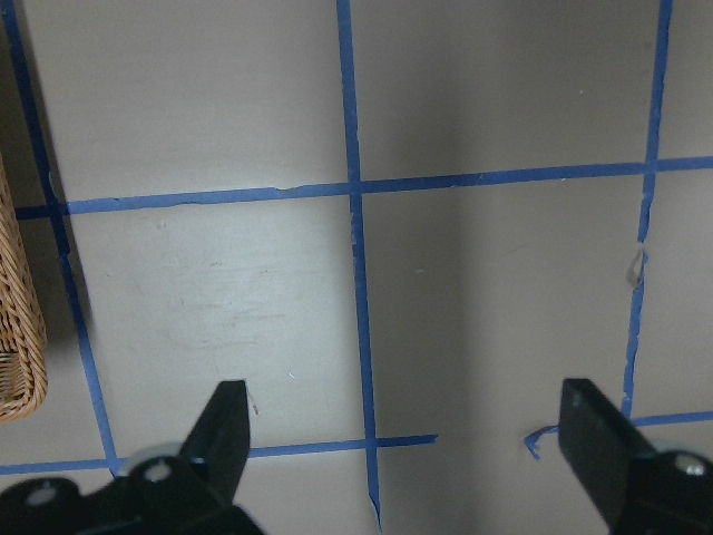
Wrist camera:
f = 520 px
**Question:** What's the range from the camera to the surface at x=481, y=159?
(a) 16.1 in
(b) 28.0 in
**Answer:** (a)

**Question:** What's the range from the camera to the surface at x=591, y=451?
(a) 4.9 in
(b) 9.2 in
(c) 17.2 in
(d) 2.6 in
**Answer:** (a)

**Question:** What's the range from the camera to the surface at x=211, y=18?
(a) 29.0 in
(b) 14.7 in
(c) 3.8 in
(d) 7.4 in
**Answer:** (b)

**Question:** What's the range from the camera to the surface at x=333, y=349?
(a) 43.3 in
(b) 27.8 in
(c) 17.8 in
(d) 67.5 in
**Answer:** (c)

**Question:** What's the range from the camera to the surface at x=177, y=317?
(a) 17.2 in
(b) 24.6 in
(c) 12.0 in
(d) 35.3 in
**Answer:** (a)

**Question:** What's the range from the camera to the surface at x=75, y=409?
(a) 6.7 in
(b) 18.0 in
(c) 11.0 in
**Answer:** (b)

